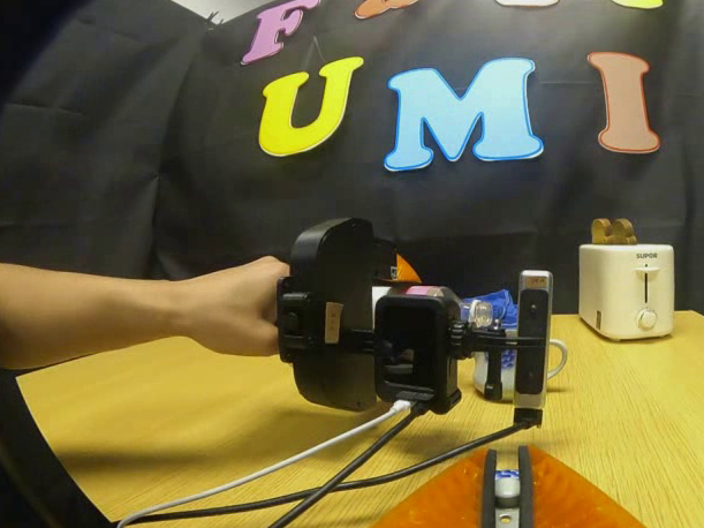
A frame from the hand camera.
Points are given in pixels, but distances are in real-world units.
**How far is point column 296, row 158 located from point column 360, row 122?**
Approximately 181mm.

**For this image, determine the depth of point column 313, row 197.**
Somewhere near 868mm.

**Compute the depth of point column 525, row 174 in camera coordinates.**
It's about 669mm away.

